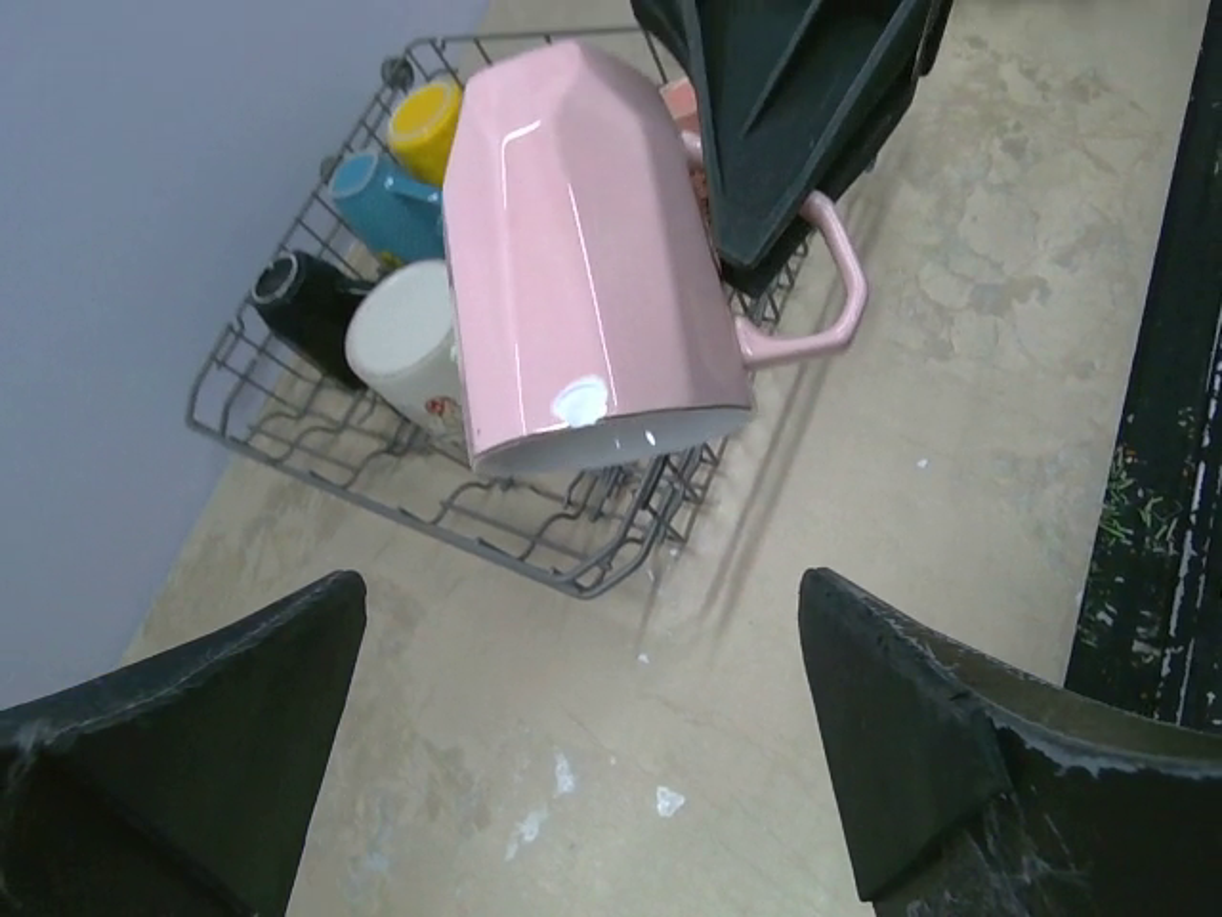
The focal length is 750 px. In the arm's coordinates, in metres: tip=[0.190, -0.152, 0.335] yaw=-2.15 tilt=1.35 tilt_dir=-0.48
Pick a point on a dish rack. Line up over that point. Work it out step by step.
Dish rack: pixel (575, 533)
Going straight down, the gripper lands at: (841, 766)
Error right in the image ≈ -0.161 m
Error up in the image ≈ 0.161 m
Image right, in the arm's axes = (cos(yaw), sin(yaw)) = (cos(-2.15), sin(-2.15)) = (-0.547, -0.837)
Image up, in the arm's axes = (-sin(yaw), cos(yaw)) = (0.837, -0.547)
Move = error right × image right + error up × image up = -0.161 × (-0.547, -0.837) + 0.161 × (0.837, -0.547) = (0.223, 0.047) m
New position = tip + move = (0.190, -0.152) + (0.223, 0.047) = (0.413, -0.105) m
Distance to move = √(0.223² + 0.047²) = 0.228 m
Lined up already (within 0.02 m)? 0.228 ≥ 0.02, so no
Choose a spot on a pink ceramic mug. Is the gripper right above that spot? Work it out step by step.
Pink ceramic mug: pixel (604, 352)
Going straight down, the gripper lands at: (841, 766)
Error right in the image ≈ 0.003 m
Error up in the image ≈ 0.061 m
Image right, in the arm's axes = (cos(yaw), sin(yaw)) = (cos(-2.15), sin(-2.15)) = (-0.547, -0.837)
Image up, in the arm's axes = (-sin(yaw), cos(yaw)) = (0.837, -0.547)
Move = error right × image right + error up × image up = 0.003 × (-0.547, -0.837) + 0.061 × (0.837, -0.547) = (0.049, -0.036) m
New position = tip + move = (0.190, -0.152) + (0.049, -0.036) = (0.239, -0.188) m
Distance to move = √(0.049² + (-0.036)²) = 0.061 m
Lined up (within 0.02 m)? 0.061 ≥ 0.02, so no
